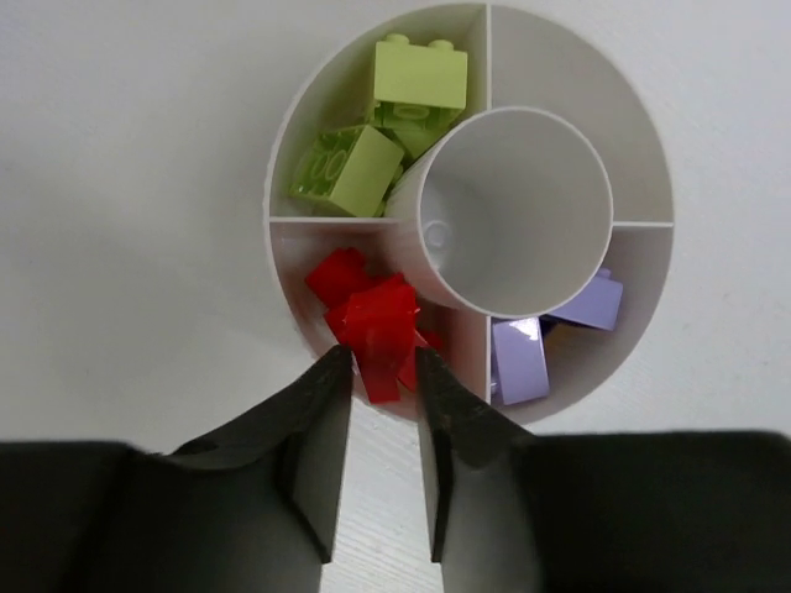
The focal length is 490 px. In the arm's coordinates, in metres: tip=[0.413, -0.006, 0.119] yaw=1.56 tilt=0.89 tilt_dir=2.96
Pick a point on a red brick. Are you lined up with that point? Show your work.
Red brick: at (377, 319)
Where the gripper would land, going straight down: (378, 354)
Error right in the image ≈ 0.000 m
Error up in the image ≈ 0.011 m
Image right, in the arm's axes = (cos(yaw), sin(yaw)) = (cos(1.56), sin(1.56)) = (0.011, 1.000)
Image up, in the arm's axes = (-sin(yaw), cos(yaw)) = (-1.000, 0.011)
Move = error right × image right + error up × image up = 0.000 × (0.011, 1.000) + 0.011 × (-1.000, 0.011) = (-0.011, 0.000) m
Target = tip + move = (0.413, -0.006) + (-0.011, 0.000) = (0.402, -0.006) m
Distance to move = √((-0.011)² + 0.000²) = 0.011 m
Lined up (within 0.02 m)? 0.011 < 0.02, so yes
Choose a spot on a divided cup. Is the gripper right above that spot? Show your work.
Divided cup: at (569, 74)
Where the gripper would land, going straight down: (378, 354)
Error right in the image ≈ 0.072 m
Error up in the image ≈ 0.099 m
Image right, in the arm's axes = (cos(yaw), sin(yaw)) = (cos(1.56), sin(1.56)) = (0.011, 1.000)
Image up, in the arm's axes = (-sin(yaw), cos(yaw)) = (-1.000, 0.011)
Move = error right × image right + error up × image up = 0.072 × (0.011, 1.000) + 0.099 × (-1.000, 0.011) = (-0.098, 0.073) m
Target = tip + move = (0.413, -0.006) + (-0.098, 0.073) = (0.315, 0.067) m
Distance to move = √((-0.098)² + 0.073²) = 0.122 m
Lined up (within 0.02 m)? 0.122 ≥ 0.02, so no
